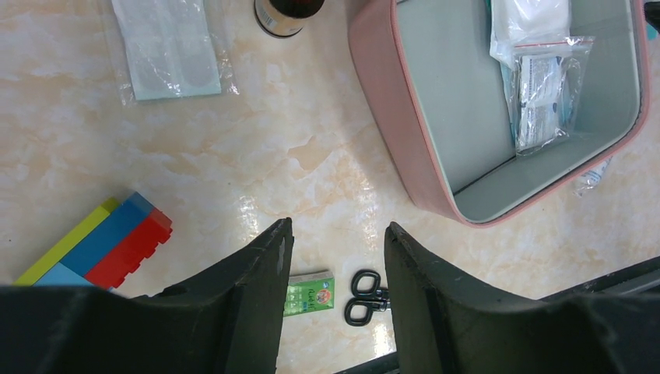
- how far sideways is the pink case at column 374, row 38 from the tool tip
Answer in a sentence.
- To line the gripper up with the pink case, it needs to move 1.2 inches to the right.
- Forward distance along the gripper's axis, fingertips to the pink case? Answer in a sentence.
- The fingertips would draw even with the pink case after a forward move of 7.0 inches.
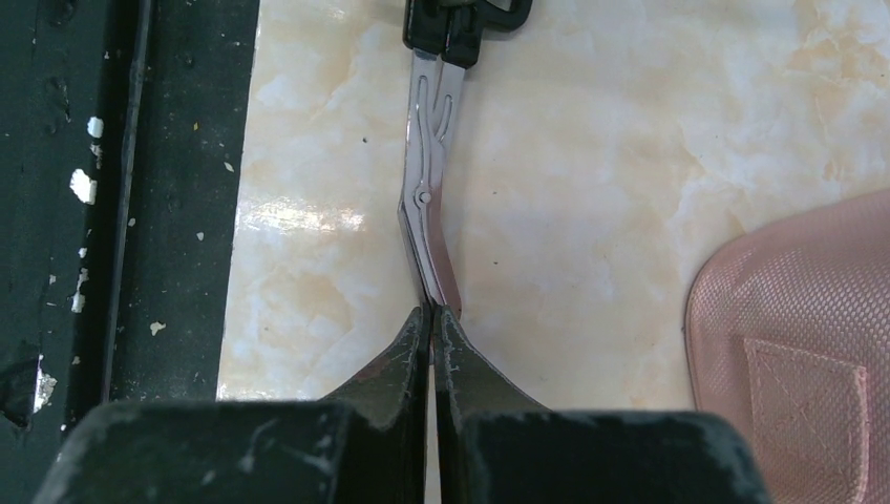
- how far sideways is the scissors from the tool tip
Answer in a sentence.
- To line the gripper up with the scissors, it needs to move 0.2 inches to the right.
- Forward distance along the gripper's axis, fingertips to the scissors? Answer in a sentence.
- The fingertips would draw even with the scissors after a forward move of 2.7 inches.
